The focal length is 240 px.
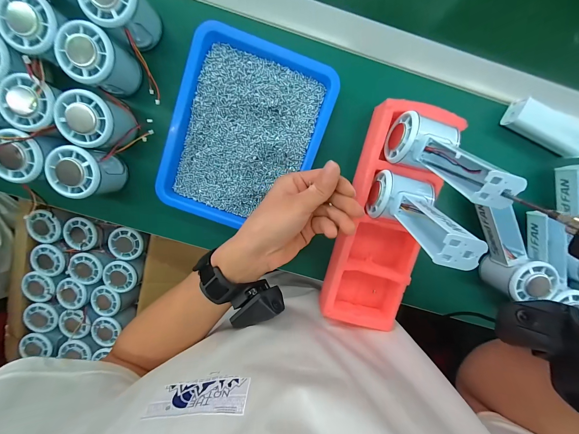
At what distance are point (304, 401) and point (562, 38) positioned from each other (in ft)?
5.469

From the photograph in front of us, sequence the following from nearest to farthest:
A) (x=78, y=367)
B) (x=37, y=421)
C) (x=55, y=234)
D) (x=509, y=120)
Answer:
(x=37, y=421)
(x=78, y=367)
(x=509, y=120)
(x=55, y=234)

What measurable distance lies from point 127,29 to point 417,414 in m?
0.455

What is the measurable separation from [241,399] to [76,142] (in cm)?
29.4

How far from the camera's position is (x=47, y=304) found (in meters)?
0.435

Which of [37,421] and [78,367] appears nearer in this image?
[37,421]

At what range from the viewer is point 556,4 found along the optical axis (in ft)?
3.193

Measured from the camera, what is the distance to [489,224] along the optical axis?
0.305m

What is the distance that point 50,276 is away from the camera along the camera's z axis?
0.419m

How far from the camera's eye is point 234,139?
0.304 meters

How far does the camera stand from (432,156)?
25.5cm

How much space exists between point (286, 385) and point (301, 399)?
0.015 meters

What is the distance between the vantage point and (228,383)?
18.6 centimetres

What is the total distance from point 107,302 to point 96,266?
0.234 feet

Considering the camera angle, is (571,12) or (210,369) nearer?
(210,369)

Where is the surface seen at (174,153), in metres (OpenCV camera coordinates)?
(-0.143, -0.079, 0.302)

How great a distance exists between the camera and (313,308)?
0.351 m

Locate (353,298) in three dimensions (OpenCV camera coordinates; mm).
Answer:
(90, 115, 342)

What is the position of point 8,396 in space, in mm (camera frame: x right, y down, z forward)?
(-215, 137, 186)

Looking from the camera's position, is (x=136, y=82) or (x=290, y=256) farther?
(x=136, y=82)

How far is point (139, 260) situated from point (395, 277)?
421 mm

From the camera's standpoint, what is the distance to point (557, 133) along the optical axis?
29.6 centimetres

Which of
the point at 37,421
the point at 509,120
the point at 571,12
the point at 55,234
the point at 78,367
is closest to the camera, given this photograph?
the point at 37,421
